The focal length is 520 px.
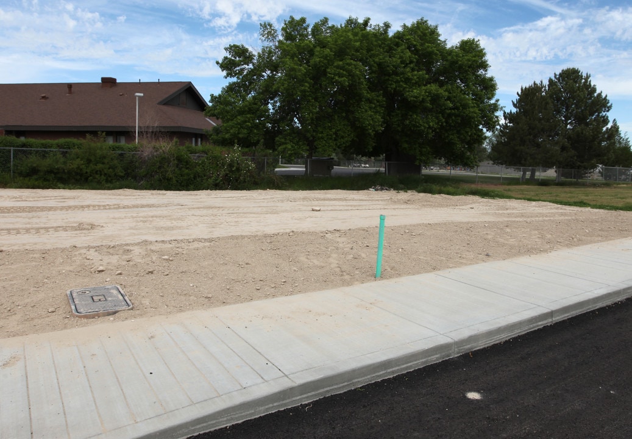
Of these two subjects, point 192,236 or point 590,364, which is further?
point 192,236

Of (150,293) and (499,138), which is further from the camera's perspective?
(499,138)

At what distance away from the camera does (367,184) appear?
106 feet

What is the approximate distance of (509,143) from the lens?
167 feet

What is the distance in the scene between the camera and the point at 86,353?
16.1 ft

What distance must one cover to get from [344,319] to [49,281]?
4.09m

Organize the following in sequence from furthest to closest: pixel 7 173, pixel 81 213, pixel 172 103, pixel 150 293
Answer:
pixel 172 103 → pixel 7 173 → pixel 81 213 → pixel 150 293

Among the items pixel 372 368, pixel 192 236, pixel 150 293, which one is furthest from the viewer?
pixel 192 236

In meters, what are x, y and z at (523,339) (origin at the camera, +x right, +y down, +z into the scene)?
(2.45, 1.42, 6.11)

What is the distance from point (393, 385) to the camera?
15.7 ft

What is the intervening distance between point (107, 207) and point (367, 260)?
10315 mm

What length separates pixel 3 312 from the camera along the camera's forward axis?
234 inches

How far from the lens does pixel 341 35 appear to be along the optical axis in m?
30.2

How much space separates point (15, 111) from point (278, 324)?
3611 cm

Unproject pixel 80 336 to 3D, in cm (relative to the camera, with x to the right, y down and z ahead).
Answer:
(-241, 120, 532)

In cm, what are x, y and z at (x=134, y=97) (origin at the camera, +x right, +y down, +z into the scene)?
(-1258, -846, 3594)

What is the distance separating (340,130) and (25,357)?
2731cm

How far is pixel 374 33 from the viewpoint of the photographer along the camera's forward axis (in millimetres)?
32594

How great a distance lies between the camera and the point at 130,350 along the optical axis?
5.02m

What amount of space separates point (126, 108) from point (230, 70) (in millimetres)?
7614

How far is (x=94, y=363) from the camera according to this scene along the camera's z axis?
4.70 metres

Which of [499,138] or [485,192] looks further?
[499,138]

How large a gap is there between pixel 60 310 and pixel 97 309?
0.44 metres
